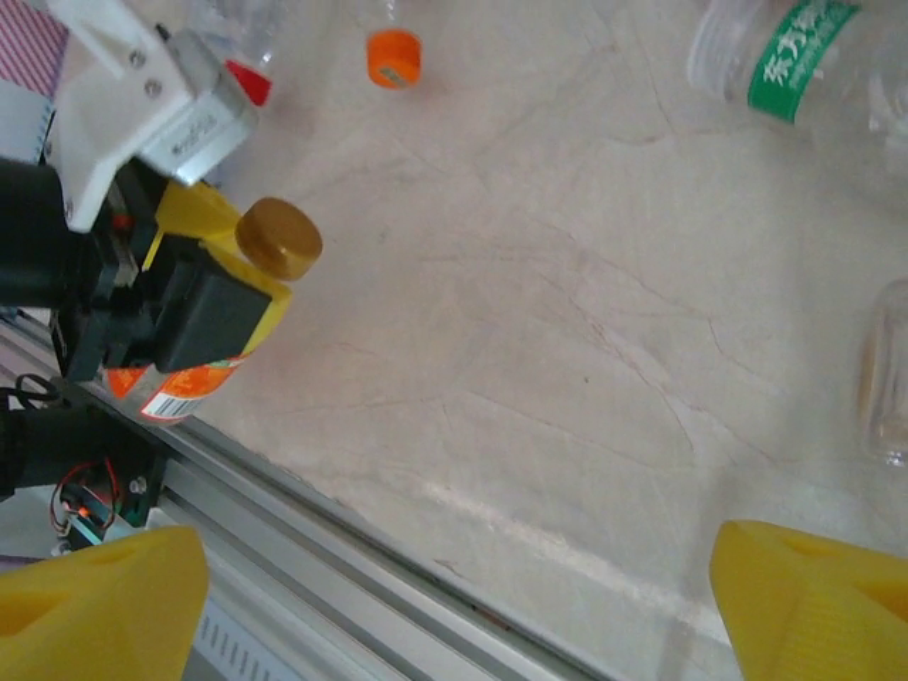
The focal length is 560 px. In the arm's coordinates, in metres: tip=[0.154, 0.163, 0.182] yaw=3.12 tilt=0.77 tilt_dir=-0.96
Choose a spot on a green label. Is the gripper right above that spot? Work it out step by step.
Green label: at (795, 50)
Going straight down, the gripper lands at: (657, 468)
Error right in the image ≈ 0.063 m
Error up in the image ≈ 0.145 m
Image right, in the arm's axes = (cos(yaw), sin(yaw)) = (cos(3.12), sin(3.12)) = (-1.000, 0.022)
Image up, in the arm's axes = (-sin(yaw), cos(yaw)) = (-0.022, -1.000)
Move = error right * image right + error up * image up = 0.063 * (-1.000, 0.022) + 0.145 * (-0.022, -1.000) = (-0.066, -0.144) m
New position = tip + move = (0.154, 0.163) + (-0.066, -0.144) = (0.088, 0.019) m
Distance to move = sqrt((-0.066)^2 + (-0.144)^2) = 0.158 m
Lined up (within 0.02 m)? 0.158 >= 0.02, so no
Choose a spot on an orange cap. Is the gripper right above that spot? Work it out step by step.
Orange cap: at (395, 57)
Going straight down, the gripper lands at: (657, 468)
Error right in the image ≈ -0.115 m
Error up in the image ≈ 0.216 m
Image right, in the arm's axes = (cos(yaw), sin(yaw)) = (cos(3.12), sin(3.12)) = (-1.000, 0.022)
Image up, in the arm's axes = (-sin(yaw), cos(yaw)) = (-0.022, -1.000)
Move = error right * image right + error up * image up = -0.115 * (-1.000, 0.022) + 0.216 * (-0.022, -1.000) = (0.110, -0.219) m
New position = tip + move = (0.154, 0.163) + (0.110, -0.219) = (0.264, -0.056) m
Distance to move = sqrt(0.110^2 + (-0.219)^2) = 0.245 m
Lined up (within 0.02 m)? 0.245 >= 0.02, so no
